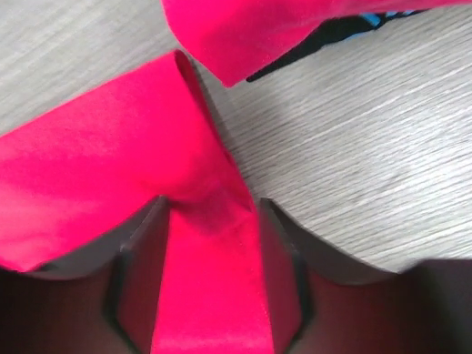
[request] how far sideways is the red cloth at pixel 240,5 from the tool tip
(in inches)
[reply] 0.3 to the right
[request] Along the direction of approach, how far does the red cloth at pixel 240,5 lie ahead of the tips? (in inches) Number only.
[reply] 0.4
